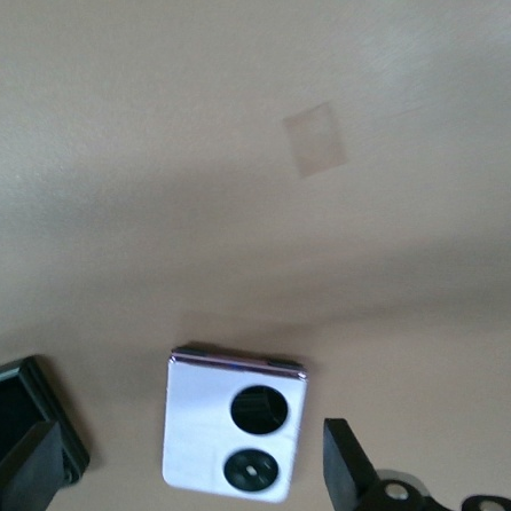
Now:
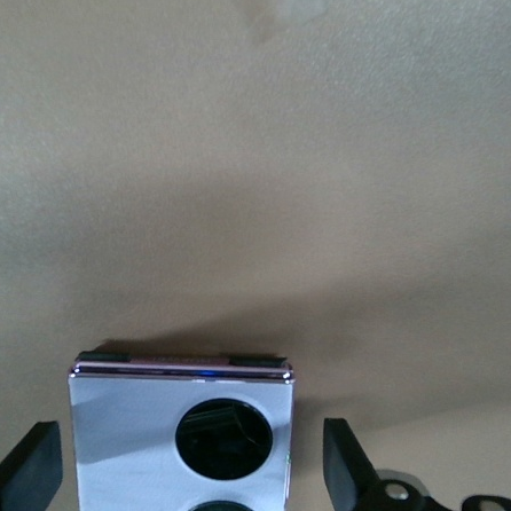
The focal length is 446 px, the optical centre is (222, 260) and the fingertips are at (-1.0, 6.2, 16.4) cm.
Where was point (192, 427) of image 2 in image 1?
[240, 400]
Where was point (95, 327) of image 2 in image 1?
[185, 332]
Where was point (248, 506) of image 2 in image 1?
[269, 454]
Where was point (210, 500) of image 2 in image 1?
[246, 447]
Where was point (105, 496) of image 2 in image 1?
[182, 438]
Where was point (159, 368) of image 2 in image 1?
[224, 362]
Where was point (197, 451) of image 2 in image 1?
[241, 415]
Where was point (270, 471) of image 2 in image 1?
[286, 433]
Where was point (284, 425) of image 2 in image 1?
[298, 405]
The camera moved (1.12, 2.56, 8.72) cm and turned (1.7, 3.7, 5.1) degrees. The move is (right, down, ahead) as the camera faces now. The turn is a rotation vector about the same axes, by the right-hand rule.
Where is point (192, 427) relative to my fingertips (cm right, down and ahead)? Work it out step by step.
Same point in image 1: (240, 400)
Lens distortion: small
With the camera's turn undone = (240, 400) rotated by (-1.7, -3.7, -5.1) degrees = (224, 414)
Disparity in x = 224 - 192 = 32 px
Pixels from centre = 224 - 222 = 2 px
Depth = (focal length * move right - pixels from centre * move ahead) / disparity = (446 * 1.12 - 2 * 8.72) / 32 = (499.52 - 17.44) / 32 = 482.08 / 32 = 15.1 cm
Right of the camera = (x - centre x) * depth / focal length = (192 - 222) * 15.1 / 446 = -1.0 cm
Down from the camera = (y - centre y) * depth / focal length = (427 - 260) * 15.1 / 446 = 5.7 cm
From the fingertips = (right, down, depth) - fingertips = (-1.0, 5.7, 15.1) - (-1.0, 6.2, 16.4) = (0.0, -0.5, -1.3) cm
Between the fingers? yes
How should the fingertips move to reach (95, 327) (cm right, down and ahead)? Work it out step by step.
Same point in image 1: (185, 332)
Lens distortion: small
With the camera's turn undone = (185, 332) rotated by (-1.7, -3.7, -5.1) degrees = (163, 351)
Disparity in x = 163 - 95 = 68 px
Pixels from centre = 163 - 222 = -59 px
Depth = (focal length * move right - pixels from centre * move ahead) / disparity = (446 * 1.12 - (-59) * 8.72) / 68 = (499.52 - (-514.48)) / 68 = 1014 / 68 = 14.9 cm
Right of the camera = (x - centre x) * depth / focal length = (95 - 222) * 14.9 / 446 = -4.2 cm
Down from the camera = (y - centre y) * depth / focal length = (327 - 260) * 14.9 / 446 = 2.2 cm
From the fingertips = (right, down, depth) - fingertips = (-4.2, 2.2, 14.9) - (-1.0, 6.2, 16.4) = (-3.2, -4.0, -1.5) cm
Between the fingers? no
